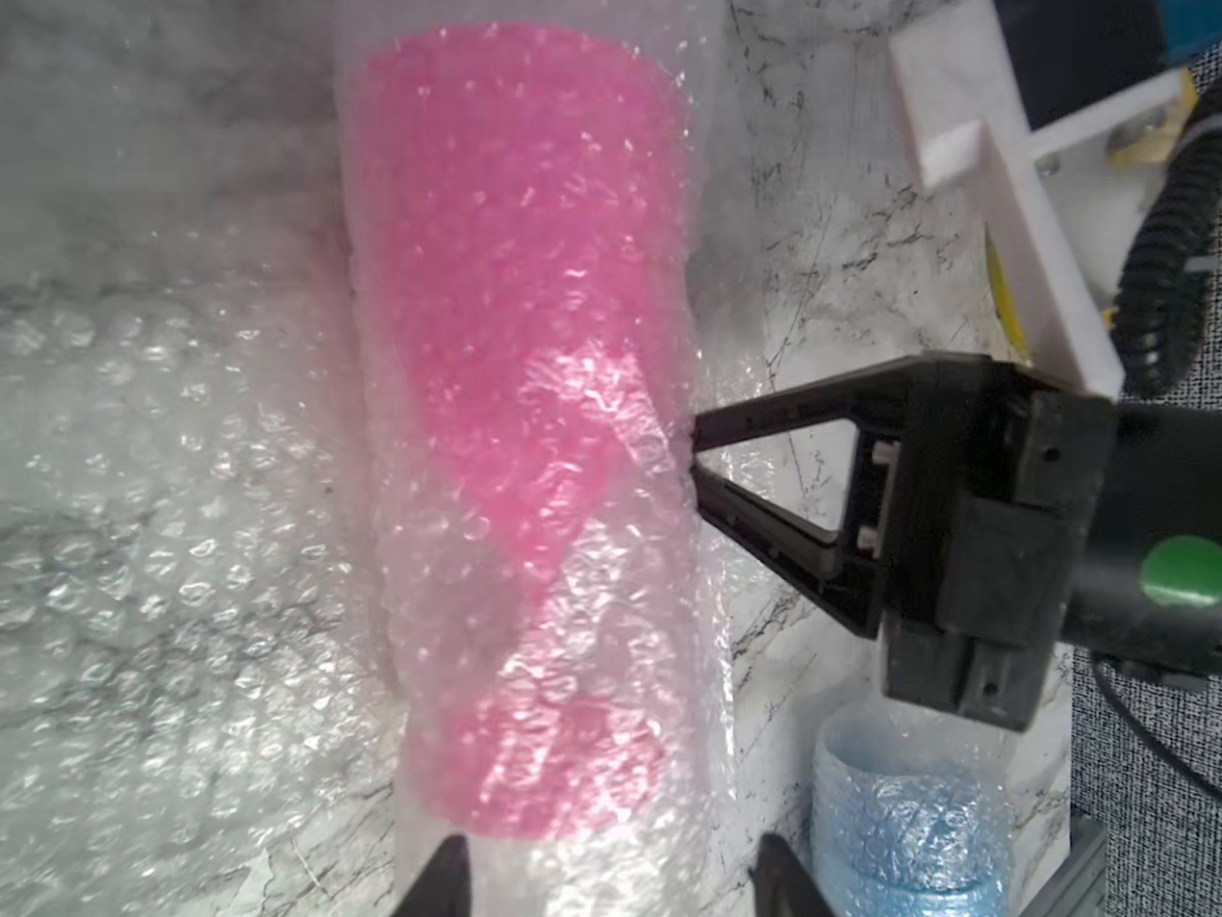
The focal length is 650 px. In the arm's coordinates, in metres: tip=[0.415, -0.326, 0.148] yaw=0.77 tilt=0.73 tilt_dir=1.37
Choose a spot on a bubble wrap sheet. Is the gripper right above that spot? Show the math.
Bubble wrap sheet: at (524, 43)
Spot straight below the gripper: (352, 645)
Error right in the picture ≈ 0.020 m
Error up in the picture ≈ 0.139 m
Picture right, in the arm's axes = (cos(yaw), sin(yaw)) = (cos(0.77), sin(0.77)) = (0.718, 0.696)
Picture up, in the arm's axes = (-sin(yaw), cos(yaw)) = (-0.696, 0.718)
Move = error right * picture right + error up * picture up = 0.020 * (0.718, 0.696) + 0.139 * (-0.696, 0.718) = (-0.082, 0.114) m
New position = tip + move = (0.415, -0.326) + (-0.082, 0.114) = (0.333, -0.212) m
Distance to move = sqrt((-0.082)^2 + 0.114^2) = 0.140 m
Lined up (within 0.02 m)? 0.140 >= 0.02, so no
